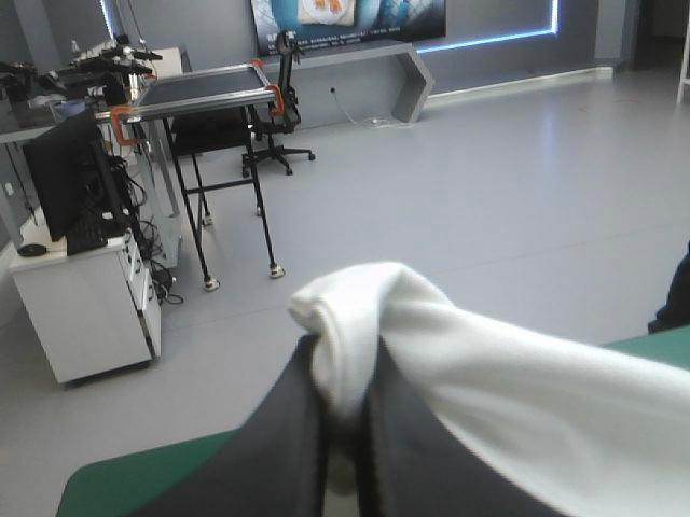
Q1. I need to know which of the spot at (x=589, y=61) and the spot at (x=38, y=429) is farther from the camera.
A1. spot at (x=589, y=61)

Q2. Does the gap between the lens and the spot at (x=231, y=273) exceed 6 m?
A2. No

Q3. Give me the depth of the spot at (x=82, y=336). Answer in m. Leave out the unit.
A3. 2.32

Q4. Depth check: is the spot at (x=146, y=201) in front of the spot at (x=160, y=365) from the camera's point of view?
A4. No

Q5. The spot at (x=58, y=483) is how far from the camera? Answer in m. Leave out the unit.
A5. 1.90

Q6. Could you tell me how far apart the spot at (x=160, y=365) and the spot at (x=589, y=61) really are? Answer in m. Leave out the unit.
A6. 5.77

Q7. If you stretched a string from the spot at (x=146, y=201) straight to the spot at (x=38, y=429), how long would it be? Answer in m. Leave out the unit.
A7. 1.59

Q8. Tell me how far it is between the spot at (x=58, y=483) and the spot at (x=82, y=336). Answer in m. Leave out the unit.
A8. 0.61

